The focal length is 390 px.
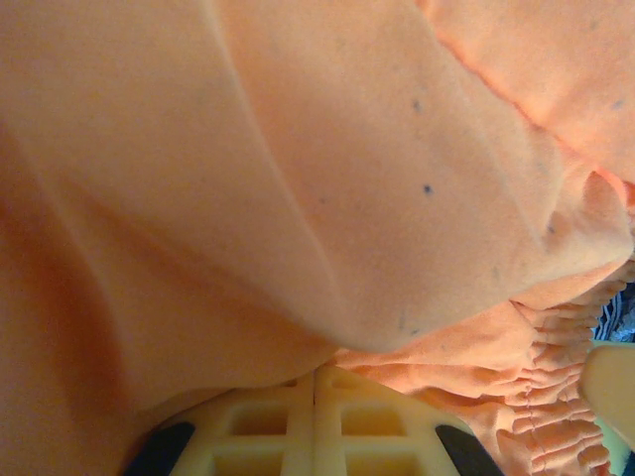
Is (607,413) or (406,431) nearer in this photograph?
(406,431)

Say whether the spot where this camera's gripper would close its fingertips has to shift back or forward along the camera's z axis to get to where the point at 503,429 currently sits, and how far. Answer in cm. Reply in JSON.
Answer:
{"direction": "forward", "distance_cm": 2.4}

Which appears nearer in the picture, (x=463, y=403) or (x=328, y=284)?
(x=328, y=284)

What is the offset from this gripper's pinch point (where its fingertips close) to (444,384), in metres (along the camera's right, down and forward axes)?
(0.036, 0.005, 0.013)

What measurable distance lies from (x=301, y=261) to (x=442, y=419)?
0.118 ft

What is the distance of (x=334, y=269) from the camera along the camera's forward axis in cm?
7.5

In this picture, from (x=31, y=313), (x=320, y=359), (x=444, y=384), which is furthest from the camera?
(x=444, y=384)

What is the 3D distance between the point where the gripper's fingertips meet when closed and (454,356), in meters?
0.038

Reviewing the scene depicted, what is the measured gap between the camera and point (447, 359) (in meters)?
0.102

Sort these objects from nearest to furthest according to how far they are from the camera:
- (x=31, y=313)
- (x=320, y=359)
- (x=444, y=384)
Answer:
(x=31, y=313)
(x=320, y=359)
(x=444, y=384)

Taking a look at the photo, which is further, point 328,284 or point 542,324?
point 542,324

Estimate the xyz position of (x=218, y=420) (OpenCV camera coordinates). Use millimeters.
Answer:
(-16, 30, 65)

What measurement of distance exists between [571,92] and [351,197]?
59 millimetres

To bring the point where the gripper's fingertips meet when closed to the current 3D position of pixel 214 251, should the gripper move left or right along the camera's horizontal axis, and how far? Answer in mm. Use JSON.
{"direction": "left", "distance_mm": 17}

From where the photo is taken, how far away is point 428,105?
0.076 meters

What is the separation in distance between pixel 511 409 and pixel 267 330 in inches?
3.48

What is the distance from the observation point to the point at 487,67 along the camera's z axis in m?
0.084

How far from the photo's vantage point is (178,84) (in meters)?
0.060

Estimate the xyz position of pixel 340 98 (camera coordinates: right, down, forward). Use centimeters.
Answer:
(0.5, -2.6, 7.1)

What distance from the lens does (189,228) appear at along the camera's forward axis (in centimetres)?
6.4

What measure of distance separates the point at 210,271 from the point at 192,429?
2.6 cm

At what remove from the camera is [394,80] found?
0.241 ft

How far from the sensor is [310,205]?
0.073 m

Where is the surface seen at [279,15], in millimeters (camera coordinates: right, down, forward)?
(-5, -38, 65)

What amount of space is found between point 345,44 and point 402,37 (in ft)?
0.038

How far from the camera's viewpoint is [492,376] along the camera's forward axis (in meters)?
0.111
